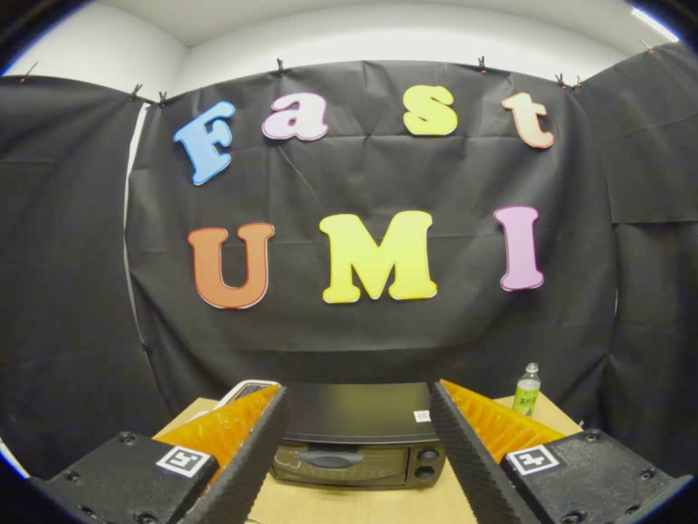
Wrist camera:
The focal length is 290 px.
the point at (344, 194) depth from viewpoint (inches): 35.6
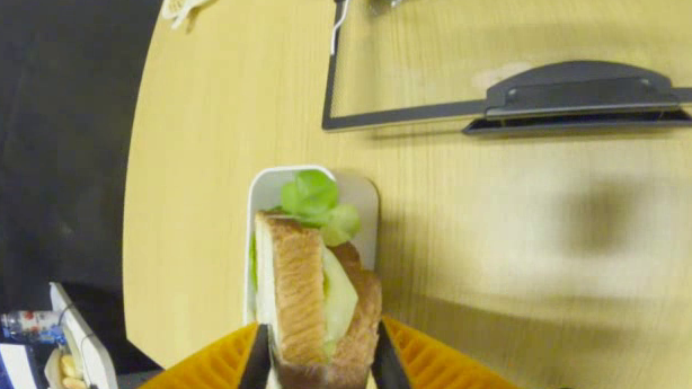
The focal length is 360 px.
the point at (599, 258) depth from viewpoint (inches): 6.0
